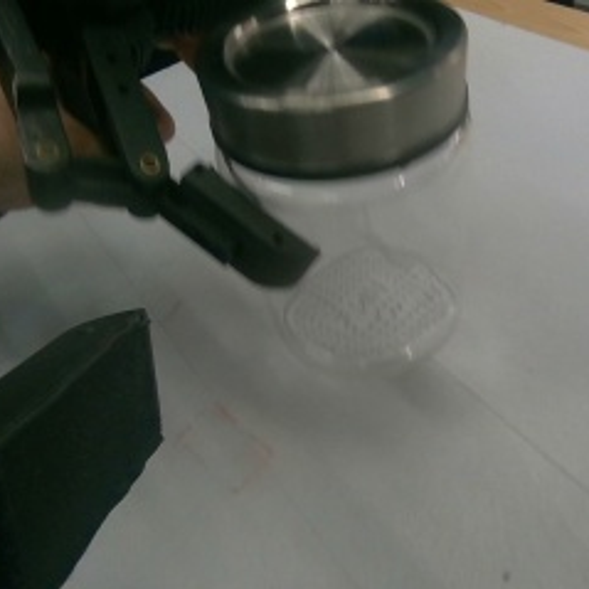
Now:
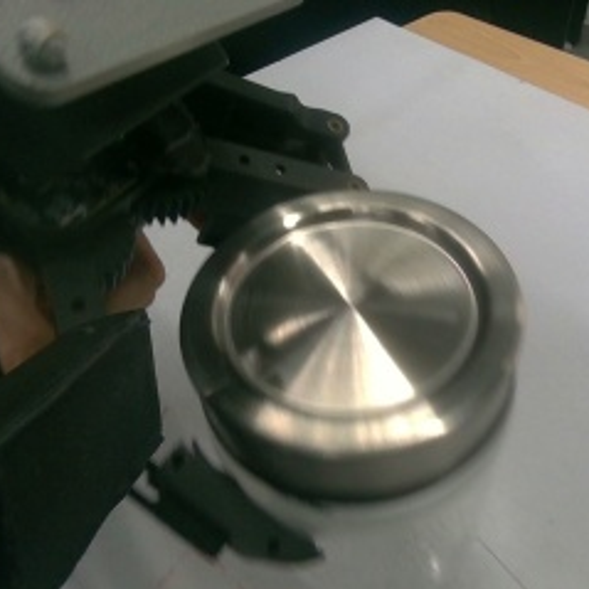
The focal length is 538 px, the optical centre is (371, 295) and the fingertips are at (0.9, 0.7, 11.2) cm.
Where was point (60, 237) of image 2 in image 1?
[99, 12]
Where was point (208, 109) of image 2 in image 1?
out of view
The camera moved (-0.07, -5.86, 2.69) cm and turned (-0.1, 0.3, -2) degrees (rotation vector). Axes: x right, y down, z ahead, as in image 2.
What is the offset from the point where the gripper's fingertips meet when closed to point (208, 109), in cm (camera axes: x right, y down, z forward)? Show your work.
Same point in image 1: out of view, so can't triangulate
Estimated depth ≈ 16.0 cm
Right of the camera = (x − centre x) × depth ÷ focal length = (208 − 371) × 16.0 ÷ 538 = -4.8 cm
Down from the camera = (y − centre y) × depth ÷ focal length = (109 − 295) × 16.0 ÷ 538 = -5.5 cm
From the fingertips = (right, down, depth) − fingertips = (-4.8, -5.5, 16.0) − (0.9, 0.7, 11.2) = (-5.7, -6.2, 4.8) cm
Between the fingers? no
